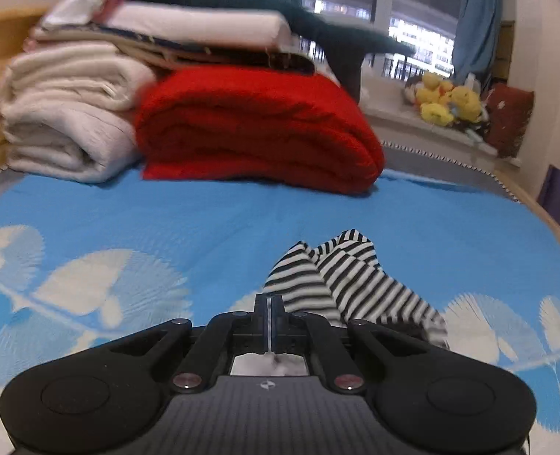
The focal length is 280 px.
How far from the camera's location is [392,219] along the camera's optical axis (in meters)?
0.596

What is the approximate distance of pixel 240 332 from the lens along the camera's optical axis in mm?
99

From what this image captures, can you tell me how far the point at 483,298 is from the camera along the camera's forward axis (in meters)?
0.410

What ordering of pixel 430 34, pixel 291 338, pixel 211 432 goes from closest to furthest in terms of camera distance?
pixel 211 432 → pixel 291 338 → pixel 430 34

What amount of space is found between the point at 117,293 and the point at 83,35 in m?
0.682

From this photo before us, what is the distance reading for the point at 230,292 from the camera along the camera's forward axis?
14.93 inches

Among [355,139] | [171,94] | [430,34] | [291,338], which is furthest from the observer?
[430,34]

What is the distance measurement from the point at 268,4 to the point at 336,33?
20.1cm

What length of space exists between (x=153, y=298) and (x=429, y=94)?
136.3 centimetres

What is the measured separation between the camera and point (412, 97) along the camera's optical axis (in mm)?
1341

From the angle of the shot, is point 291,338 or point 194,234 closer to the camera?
point 291,338

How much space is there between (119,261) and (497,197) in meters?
1.209

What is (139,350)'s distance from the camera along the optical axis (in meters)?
0.072

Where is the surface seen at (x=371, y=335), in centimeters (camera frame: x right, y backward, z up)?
(3.1, -8.5, -3.6)

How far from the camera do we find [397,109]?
1.101 meters

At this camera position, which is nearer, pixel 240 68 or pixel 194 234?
pixel 194 234

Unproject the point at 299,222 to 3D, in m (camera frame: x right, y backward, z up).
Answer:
(0.038, -0.540, 0.009)

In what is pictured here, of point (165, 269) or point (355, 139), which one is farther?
point (355, 139)

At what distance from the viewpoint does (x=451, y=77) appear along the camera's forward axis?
133.3cm

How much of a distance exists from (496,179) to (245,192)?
3.993 feet

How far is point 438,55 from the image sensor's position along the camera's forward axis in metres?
1.457

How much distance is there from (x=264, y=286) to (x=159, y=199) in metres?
0.325

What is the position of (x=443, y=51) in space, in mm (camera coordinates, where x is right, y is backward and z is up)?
(1206, -1436, 1291)
